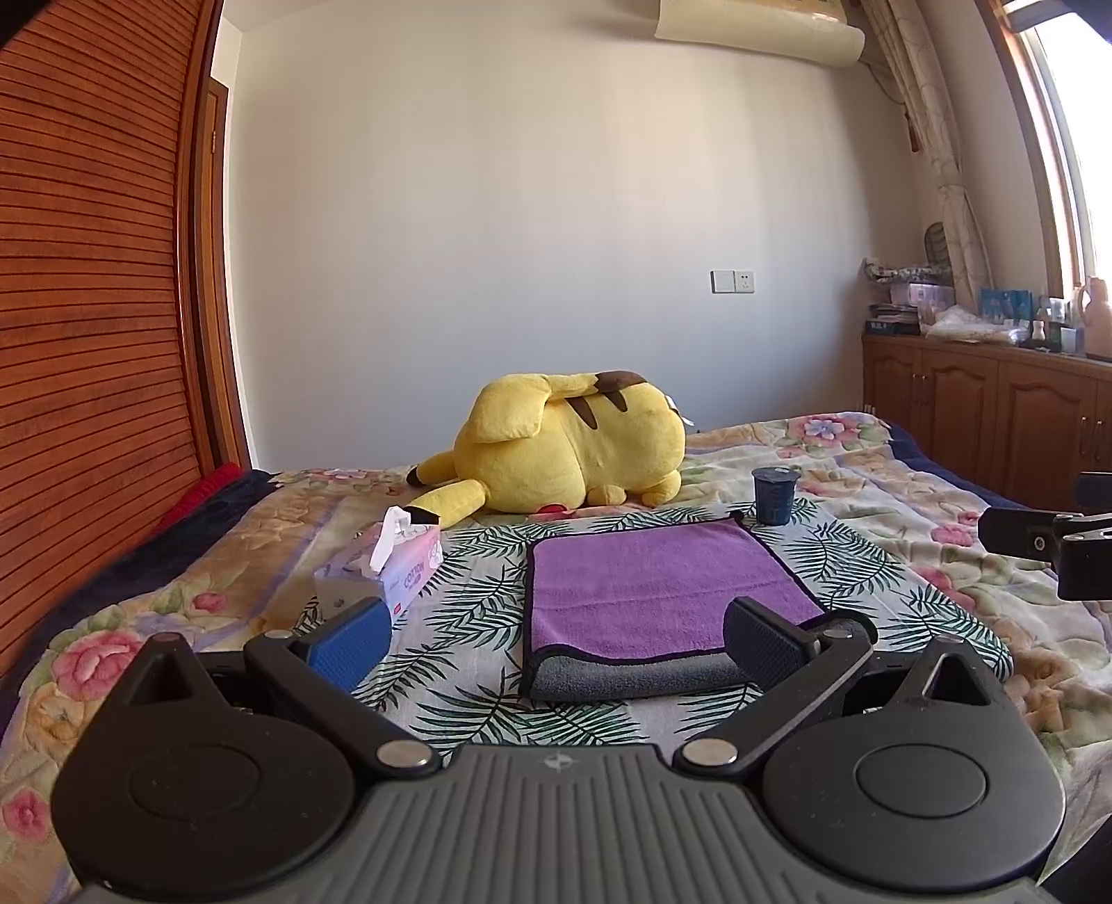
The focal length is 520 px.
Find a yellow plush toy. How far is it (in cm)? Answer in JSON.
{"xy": [538, 441], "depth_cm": 79.5}
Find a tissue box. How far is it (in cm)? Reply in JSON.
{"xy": [411, 563], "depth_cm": 52.2}
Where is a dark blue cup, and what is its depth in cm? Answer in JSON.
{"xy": [773, 485], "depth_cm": 63.6}
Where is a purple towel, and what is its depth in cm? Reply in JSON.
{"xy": [631, 603], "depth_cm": 49.1}
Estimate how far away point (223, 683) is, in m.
0.081
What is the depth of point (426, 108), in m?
1.477
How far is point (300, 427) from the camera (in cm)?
180.2
